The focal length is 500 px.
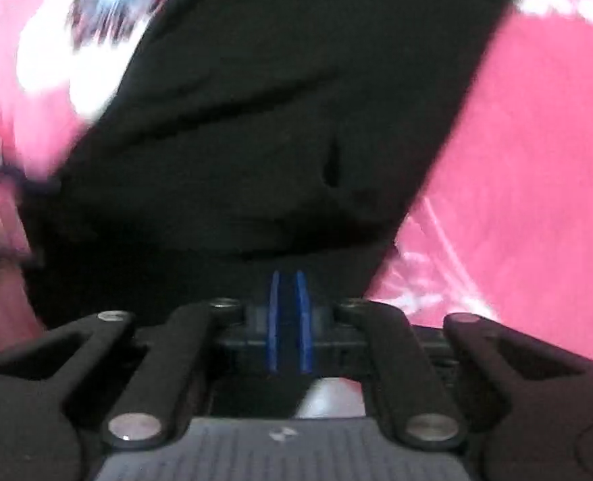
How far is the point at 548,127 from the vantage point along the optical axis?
21.7cm

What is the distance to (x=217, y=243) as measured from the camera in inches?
9.93

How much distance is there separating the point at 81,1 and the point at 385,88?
0.982 feet

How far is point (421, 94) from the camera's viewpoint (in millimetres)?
244

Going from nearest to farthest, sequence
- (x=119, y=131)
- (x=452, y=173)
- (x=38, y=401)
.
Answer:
(x=38, y=401) → (x=452, y=173) → (x=119, y=131)

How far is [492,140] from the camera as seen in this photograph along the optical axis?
0.738 feet

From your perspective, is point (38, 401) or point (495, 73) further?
point (495, 73)

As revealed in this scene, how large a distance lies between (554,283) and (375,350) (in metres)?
0.150

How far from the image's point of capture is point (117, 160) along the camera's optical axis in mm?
294

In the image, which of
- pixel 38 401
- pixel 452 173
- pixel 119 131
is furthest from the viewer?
pixel 119 131

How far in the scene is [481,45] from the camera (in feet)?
0.798

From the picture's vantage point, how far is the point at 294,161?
0.829ft

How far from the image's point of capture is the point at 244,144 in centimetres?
26.8

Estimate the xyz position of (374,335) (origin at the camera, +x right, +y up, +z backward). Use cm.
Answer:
(1.3, -1.7, -8.6)

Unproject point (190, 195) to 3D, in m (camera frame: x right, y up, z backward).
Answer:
(-0.057, 0.024, -0.267)

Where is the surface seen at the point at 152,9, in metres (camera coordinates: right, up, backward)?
(-0.109, 0.172, -0.342)

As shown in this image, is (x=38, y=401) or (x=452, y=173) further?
(x=452, y=173)

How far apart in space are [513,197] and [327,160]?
9.2 centimetres

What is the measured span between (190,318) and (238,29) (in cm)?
26.0

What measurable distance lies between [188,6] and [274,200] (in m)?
0.177

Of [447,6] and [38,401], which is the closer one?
[38,401]

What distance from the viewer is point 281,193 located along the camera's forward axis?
24.8 cm

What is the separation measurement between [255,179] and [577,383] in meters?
0.208
